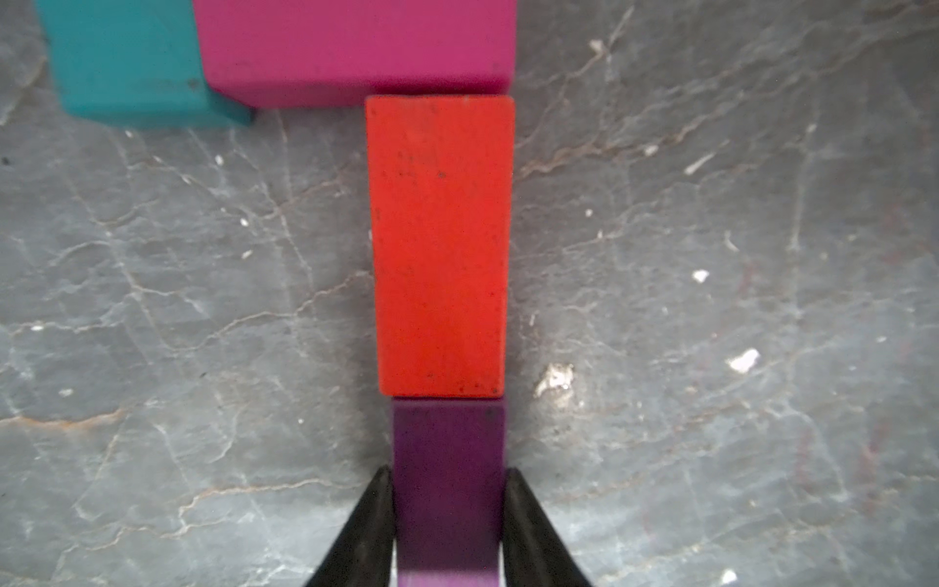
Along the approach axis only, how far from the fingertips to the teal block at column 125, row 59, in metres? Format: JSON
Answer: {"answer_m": 0.014}
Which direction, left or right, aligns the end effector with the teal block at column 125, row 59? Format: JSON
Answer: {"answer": "left"}
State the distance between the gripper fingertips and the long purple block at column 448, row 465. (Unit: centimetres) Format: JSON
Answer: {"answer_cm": 1.9}
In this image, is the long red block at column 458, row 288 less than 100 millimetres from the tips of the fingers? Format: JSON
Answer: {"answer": true}
